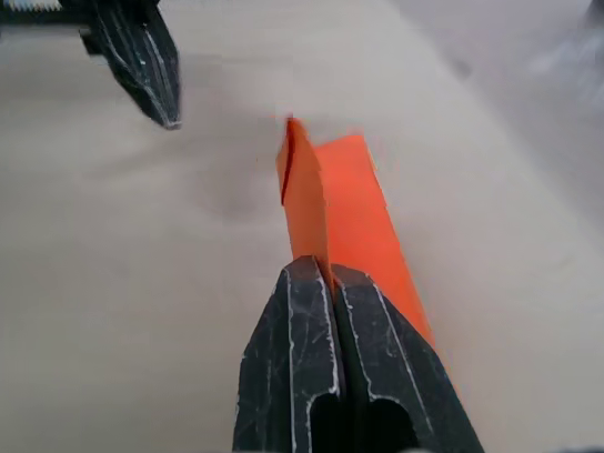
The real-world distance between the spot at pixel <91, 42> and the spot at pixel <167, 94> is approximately 6.5 cm.
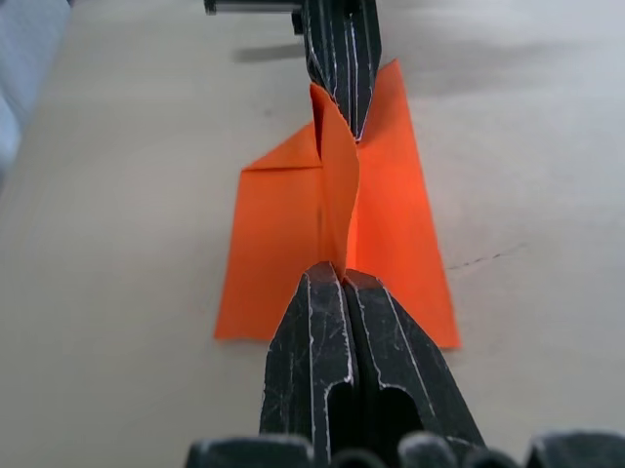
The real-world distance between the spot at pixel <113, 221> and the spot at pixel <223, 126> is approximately 5.9 cm.
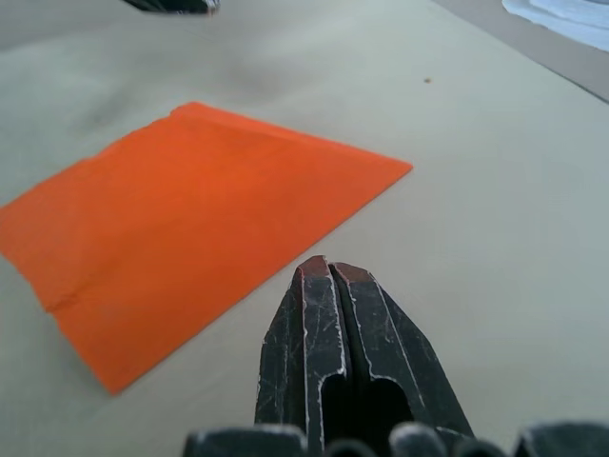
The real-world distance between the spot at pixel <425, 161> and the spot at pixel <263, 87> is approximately 8.6 cm.
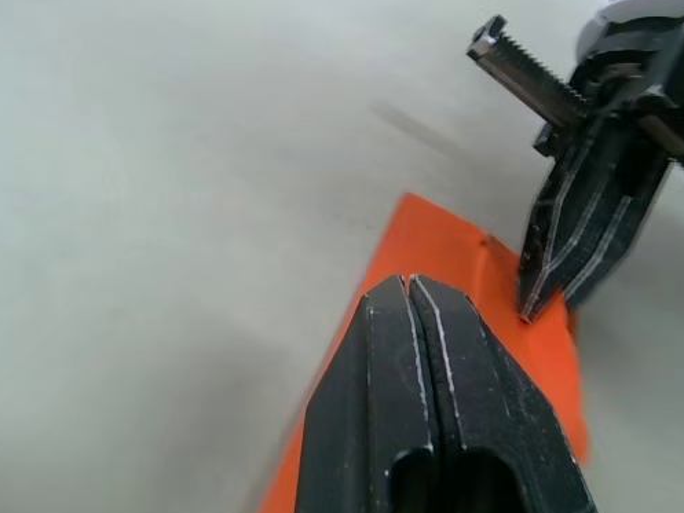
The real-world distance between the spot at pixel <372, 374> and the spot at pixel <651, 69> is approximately 13.8 cm.
